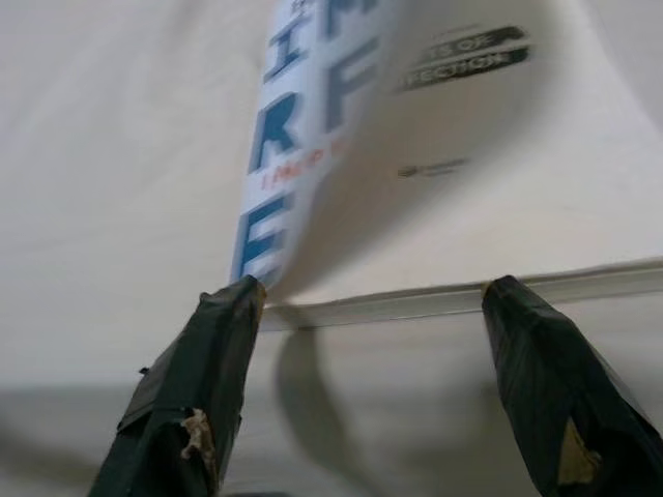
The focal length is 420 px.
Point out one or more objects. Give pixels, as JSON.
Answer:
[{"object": "lifted cover", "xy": [342, 136]}]

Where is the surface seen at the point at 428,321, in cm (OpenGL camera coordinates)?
(2.6, -2.2, -11.4)

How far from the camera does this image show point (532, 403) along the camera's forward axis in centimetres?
7.8

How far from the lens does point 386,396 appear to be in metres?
0.116

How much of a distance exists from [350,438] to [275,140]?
0.308 ft

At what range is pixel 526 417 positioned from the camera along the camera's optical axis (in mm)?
80

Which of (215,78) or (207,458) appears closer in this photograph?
(207,458)

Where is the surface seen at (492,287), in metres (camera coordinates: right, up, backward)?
(0.036, -0.010, -0.095)

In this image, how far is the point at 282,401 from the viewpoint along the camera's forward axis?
12.3cm

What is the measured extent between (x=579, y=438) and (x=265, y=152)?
0.361 ft

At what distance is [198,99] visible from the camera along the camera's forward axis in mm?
213

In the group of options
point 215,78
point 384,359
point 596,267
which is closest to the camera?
point 596,267

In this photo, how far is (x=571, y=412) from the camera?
0.218 feet

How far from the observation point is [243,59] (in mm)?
223

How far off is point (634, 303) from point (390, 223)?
0.065 meters

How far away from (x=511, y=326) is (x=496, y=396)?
0.028m

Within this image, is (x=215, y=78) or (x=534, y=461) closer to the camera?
(x=534, y=461)

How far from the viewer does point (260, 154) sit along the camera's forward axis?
13.7 centimetres
